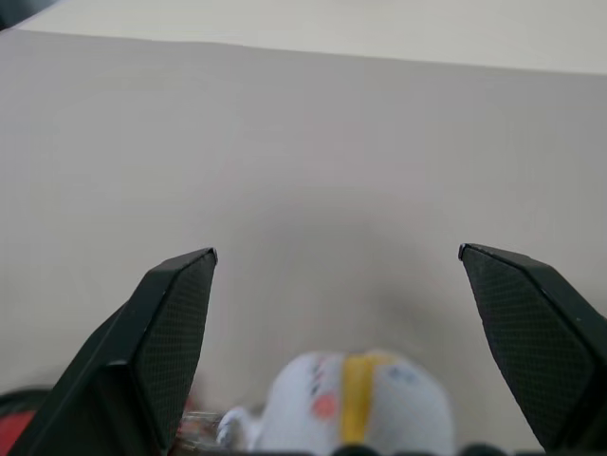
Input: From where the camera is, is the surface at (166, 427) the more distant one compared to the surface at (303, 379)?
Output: No
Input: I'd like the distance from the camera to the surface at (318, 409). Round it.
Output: It's 6 in away.
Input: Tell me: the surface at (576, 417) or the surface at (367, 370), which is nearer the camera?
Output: The surface at (576, 417) sits closer.
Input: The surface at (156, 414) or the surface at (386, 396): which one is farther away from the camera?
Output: The surface at (386, 396).
